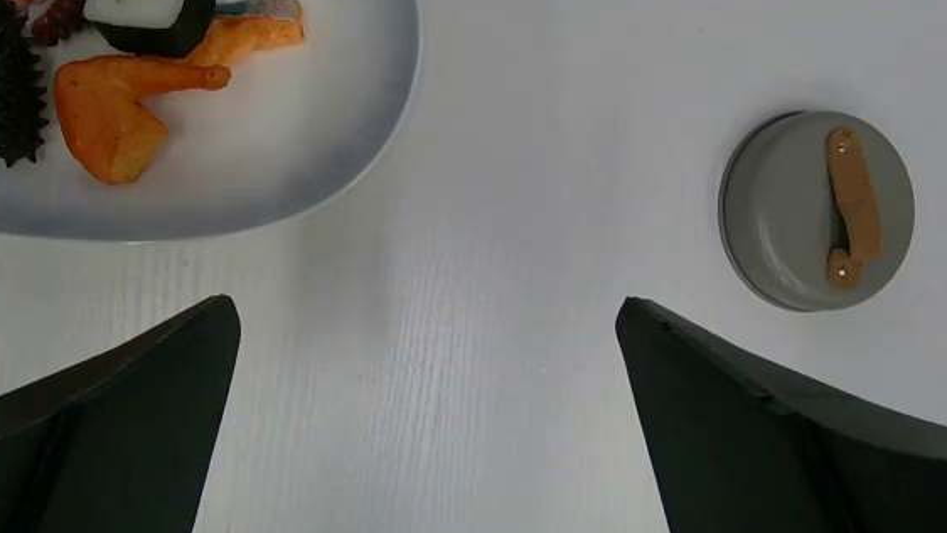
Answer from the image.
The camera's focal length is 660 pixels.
[INFO] the lid at x=784, y=225 width (real): 11 centimetres
[INFO] depth of the food at x=113, y=137: 26 centimetres
[INFO] spatial distance the white plate at x=256, y=150 to the lid at x=784, y=225: 26 centimetres
